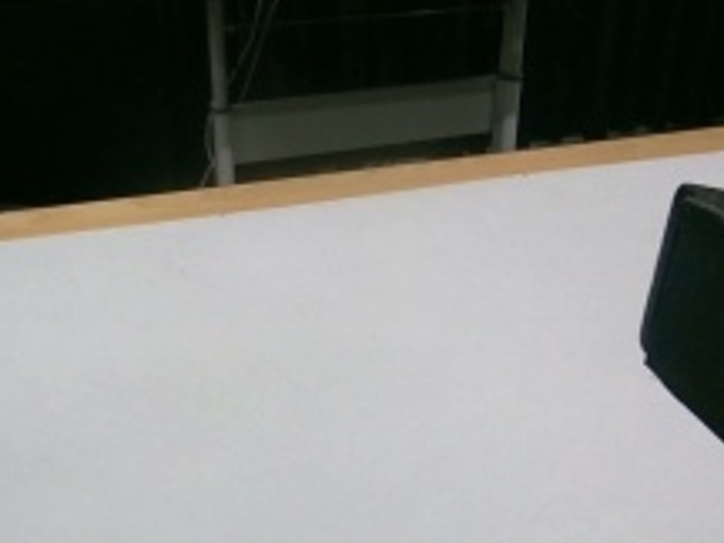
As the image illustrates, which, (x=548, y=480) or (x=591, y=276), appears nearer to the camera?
(x=548, y=480)

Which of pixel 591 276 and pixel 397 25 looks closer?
pixel 591 276

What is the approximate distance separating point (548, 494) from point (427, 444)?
42 mm

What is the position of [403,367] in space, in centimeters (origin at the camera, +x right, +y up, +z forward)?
(1.6, -3.9, 30.6)

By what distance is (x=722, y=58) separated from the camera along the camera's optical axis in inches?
105.46

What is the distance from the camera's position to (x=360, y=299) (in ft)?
1.164

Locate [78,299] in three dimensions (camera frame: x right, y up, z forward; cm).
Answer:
(-14.2, -1.5, 35.0)

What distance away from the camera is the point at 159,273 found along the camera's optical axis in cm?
37.8

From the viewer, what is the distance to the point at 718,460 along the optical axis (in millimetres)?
262

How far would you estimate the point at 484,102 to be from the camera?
1.841 meters

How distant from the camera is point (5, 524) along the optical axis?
0.219 m

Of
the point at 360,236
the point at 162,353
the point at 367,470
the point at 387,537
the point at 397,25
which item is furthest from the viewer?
the point at 397,25

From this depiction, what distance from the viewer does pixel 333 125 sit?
5.934 ft

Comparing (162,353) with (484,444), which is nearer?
(484,444)

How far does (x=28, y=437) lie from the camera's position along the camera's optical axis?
0.842 feet

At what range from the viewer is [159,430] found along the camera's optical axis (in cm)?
26.4

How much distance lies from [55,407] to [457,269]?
0.209 metres

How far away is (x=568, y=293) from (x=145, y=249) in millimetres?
225

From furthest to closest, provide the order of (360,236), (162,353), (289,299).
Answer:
(360,236) → (289,299) → (162,353)

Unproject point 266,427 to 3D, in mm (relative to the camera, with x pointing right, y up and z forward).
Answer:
(-36, -57, 268)

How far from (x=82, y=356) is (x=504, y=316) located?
189mm

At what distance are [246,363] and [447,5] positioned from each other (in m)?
2.101

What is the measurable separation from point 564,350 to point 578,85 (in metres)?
2.435
